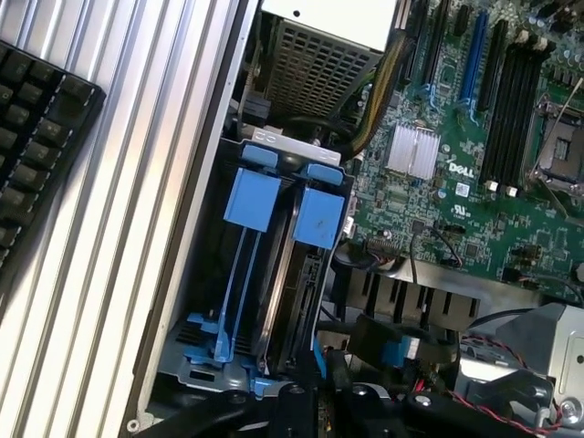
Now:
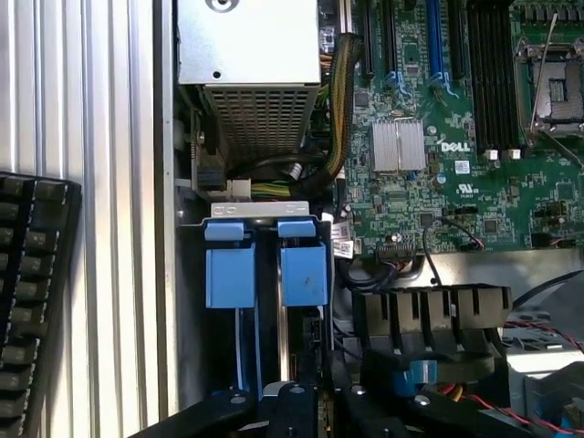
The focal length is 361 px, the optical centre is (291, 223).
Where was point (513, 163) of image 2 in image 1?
[506, 200]
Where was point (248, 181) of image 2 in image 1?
[280, 130]
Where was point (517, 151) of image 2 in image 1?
[514, 190]
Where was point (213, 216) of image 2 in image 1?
[253, 139]
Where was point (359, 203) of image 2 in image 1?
[363, 193]
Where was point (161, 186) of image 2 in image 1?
[220, 93]
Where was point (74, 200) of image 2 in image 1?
[96, 104]
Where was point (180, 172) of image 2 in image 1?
[234, 91]
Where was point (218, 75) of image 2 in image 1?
[298, 14]
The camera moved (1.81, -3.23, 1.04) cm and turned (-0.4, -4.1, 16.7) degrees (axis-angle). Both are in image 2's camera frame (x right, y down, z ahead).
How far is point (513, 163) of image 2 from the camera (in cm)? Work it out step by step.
In image 1: (506, 200)
Lens distortion: small
With the camera's turn undone = (506, 200) rotated by (0.4, 4.1, -16.7) degrees = (525, 129)
Disparity in y = 129 - 163 = -34 px
Pixels from centre = 129 - 223 = -94 px
Depth = (focal length * move down - pixels from centre * move ahead) / disparity = (361 * (-3.23) - (-94) * 1.04) / (-34) = (-1166.03 - (-97.76)) / (-34) = -1068.27 / (-34) = 31.4 cm
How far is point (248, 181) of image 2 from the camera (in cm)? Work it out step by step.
In image 1: (280, 130)
Lens distortion: small
With the camera's turn undone = (280, 130) rotated by (0.4, 4.1, -16.7) degrees = (279, 131)
Disparity in y = 131 - 181 = -50 px
Pixels from centre = 131 - 223 = -92 px
Depth = (focal length * move down - pixels from centre * move ahead) / disparity = (361 * (-3.23) - (-92) * 1.04) / (-50) = (-1166.03 - (-95.68)) / (-50) = -1070.35 / (-50) = 21.4 cm
